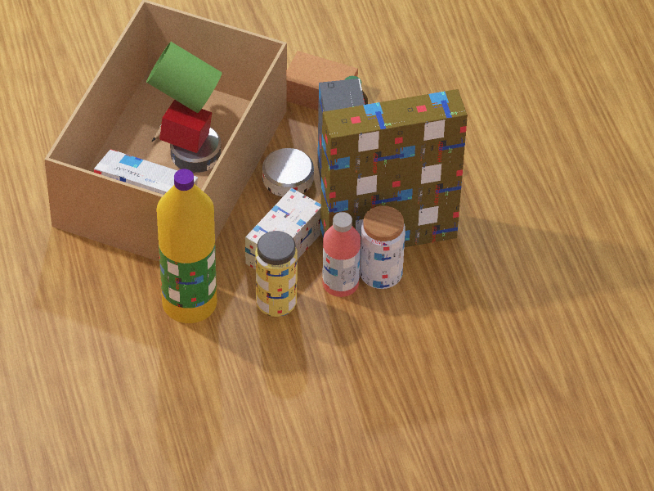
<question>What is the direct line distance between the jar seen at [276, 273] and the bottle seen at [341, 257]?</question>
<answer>0.11 metres</answer>
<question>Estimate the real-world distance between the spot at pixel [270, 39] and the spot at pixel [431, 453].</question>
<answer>0.77 metres</answer>
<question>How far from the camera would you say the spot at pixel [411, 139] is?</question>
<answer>4.01 metres</answer>
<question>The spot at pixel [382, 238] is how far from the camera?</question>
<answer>4.06 metres</answer>
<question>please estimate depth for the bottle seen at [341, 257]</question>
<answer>4.07 metres</answer>
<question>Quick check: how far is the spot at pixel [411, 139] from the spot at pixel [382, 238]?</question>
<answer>0.17 metres</answer>
